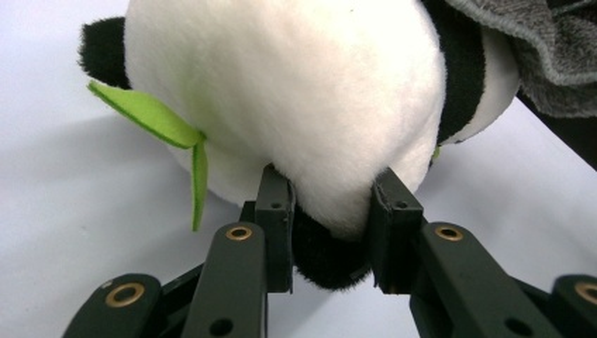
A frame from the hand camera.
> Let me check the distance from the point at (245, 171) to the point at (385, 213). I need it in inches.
approx. 2.0 inches
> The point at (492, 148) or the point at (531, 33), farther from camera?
the point at (492, 148)
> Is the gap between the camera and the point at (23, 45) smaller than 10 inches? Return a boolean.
true
